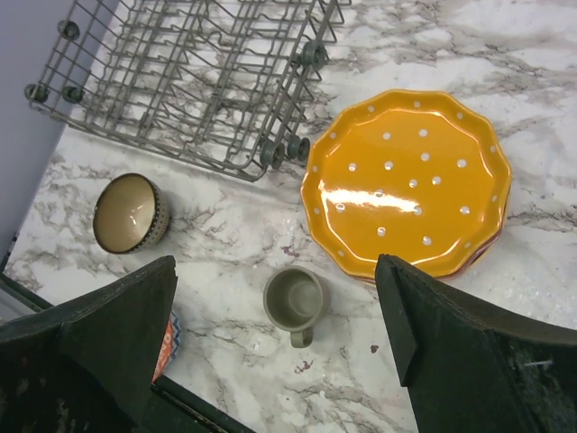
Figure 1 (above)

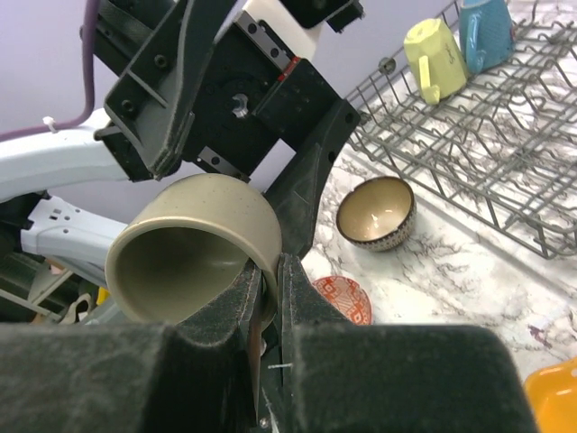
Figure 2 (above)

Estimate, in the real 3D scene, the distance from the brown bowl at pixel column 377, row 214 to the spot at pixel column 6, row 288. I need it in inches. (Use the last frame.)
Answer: around 99.6 in
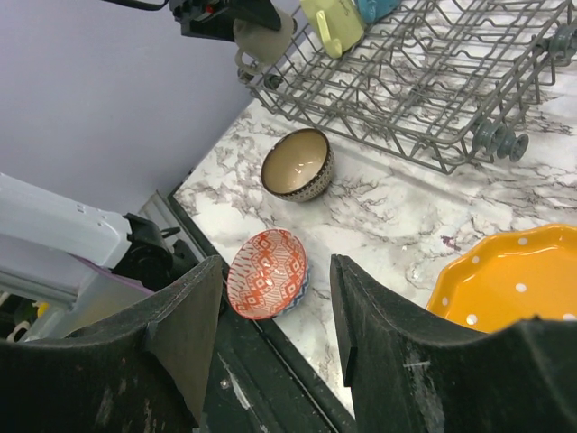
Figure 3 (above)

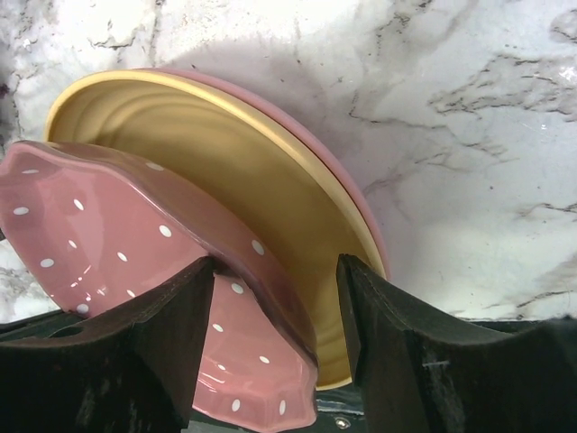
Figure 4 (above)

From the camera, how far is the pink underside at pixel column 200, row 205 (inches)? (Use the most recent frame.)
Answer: around 5.4 in
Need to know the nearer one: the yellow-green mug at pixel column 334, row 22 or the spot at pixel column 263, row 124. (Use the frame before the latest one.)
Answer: the yellow-green mug at pixel column 334, row 22
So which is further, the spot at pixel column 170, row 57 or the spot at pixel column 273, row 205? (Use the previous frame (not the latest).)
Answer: the spot at pixel column 170, row 57
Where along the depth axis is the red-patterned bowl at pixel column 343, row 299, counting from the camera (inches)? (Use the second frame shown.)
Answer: around 18.3 in
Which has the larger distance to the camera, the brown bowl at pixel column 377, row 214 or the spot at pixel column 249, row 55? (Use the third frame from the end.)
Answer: the brown bowl at pixel column 377, row 214
